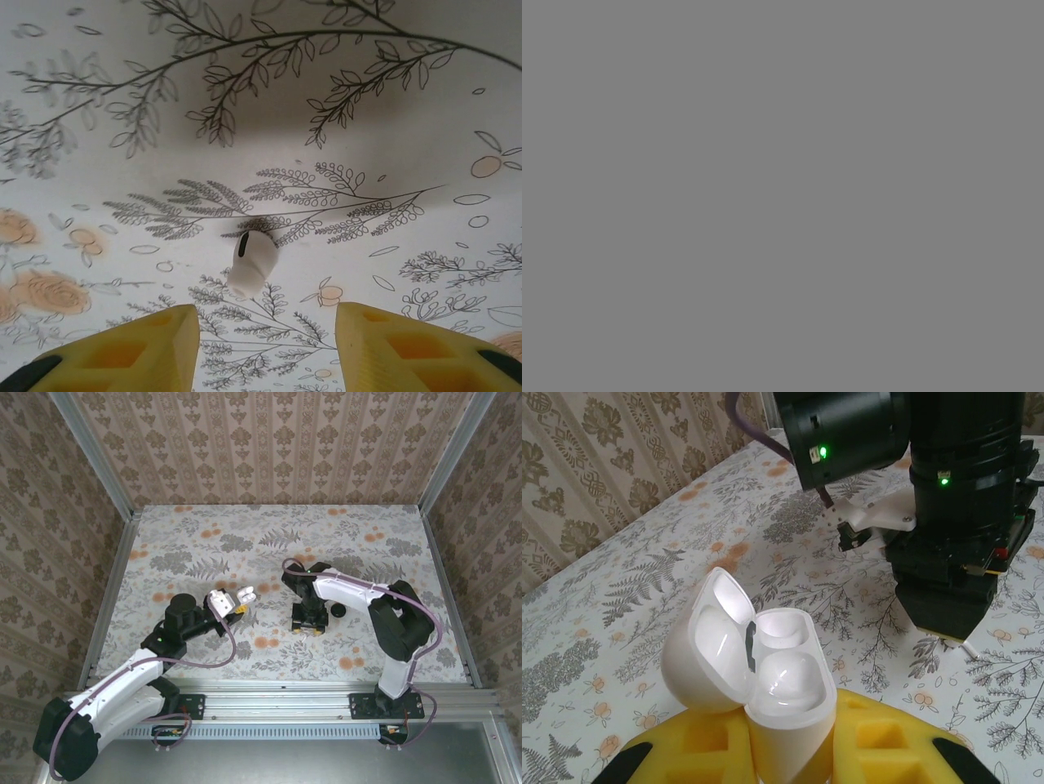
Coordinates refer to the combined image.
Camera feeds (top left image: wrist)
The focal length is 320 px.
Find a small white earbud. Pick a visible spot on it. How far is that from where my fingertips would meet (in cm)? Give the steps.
Where the fingertips would meet: pixel (267, 317), depth ~ 9.3 cm
Small white earbud: pixel (251, 262), depth ~ 10.6 cm
Ahead = object depth - fingertip depth = 10.6 - 9.3 = 1.3 cm
Right of the fingertips ~ -0.5 cm
Down from the fingertips ~ -1.3 cm
Distance = sqrt(ahead**2 + right**2 + down**2) = sqrt(1.3**2 + (-0.5)**2 + (-1.3)**2) = 1.9 cm
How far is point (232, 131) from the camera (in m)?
0.093
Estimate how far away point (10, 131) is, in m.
0.094
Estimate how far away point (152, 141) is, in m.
0.095
